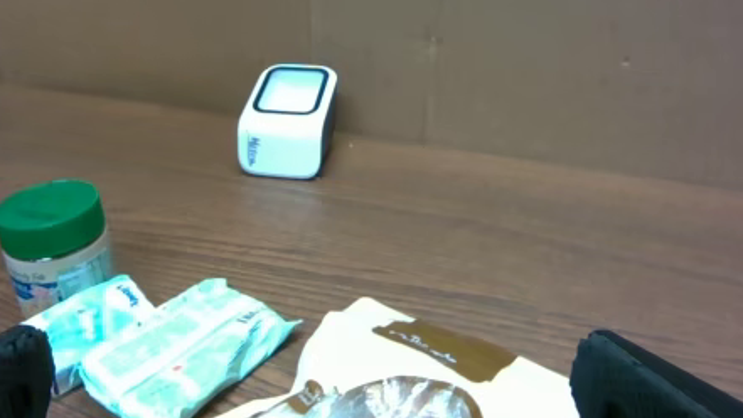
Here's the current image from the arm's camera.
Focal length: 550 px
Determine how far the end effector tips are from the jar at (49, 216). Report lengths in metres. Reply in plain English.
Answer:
The gap is 0.306 metres.
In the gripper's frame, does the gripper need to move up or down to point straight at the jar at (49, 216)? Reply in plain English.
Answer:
It's down.
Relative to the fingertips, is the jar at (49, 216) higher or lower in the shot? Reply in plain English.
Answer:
In the shot, the jar at (49, 216) appears higher than the fingertips.
